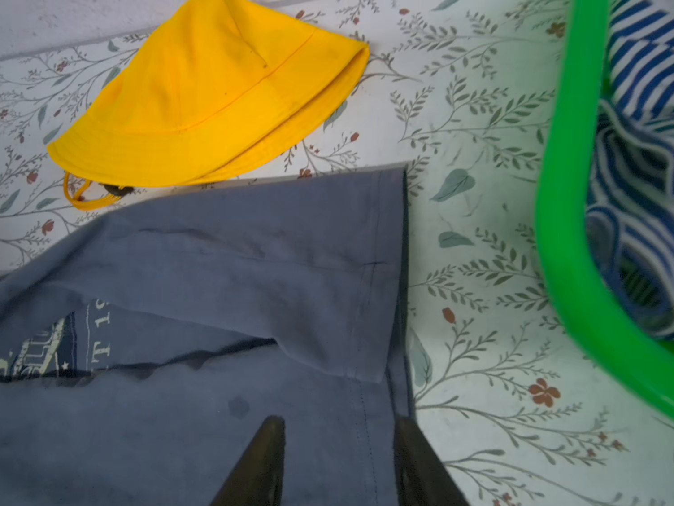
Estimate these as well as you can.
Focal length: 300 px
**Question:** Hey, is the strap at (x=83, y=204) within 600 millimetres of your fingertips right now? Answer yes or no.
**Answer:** Yes

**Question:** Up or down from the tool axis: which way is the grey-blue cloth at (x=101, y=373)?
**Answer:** Down

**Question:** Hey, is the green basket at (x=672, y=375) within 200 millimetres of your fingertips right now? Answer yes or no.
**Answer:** Yes

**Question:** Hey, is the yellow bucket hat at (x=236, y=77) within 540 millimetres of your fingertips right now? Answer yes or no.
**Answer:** Yes

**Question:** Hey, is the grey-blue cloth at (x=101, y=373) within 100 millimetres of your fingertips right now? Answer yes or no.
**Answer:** No

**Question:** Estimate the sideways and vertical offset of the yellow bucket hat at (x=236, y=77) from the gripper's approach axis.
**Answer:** Left 93 millimetres, up 107 millimetres

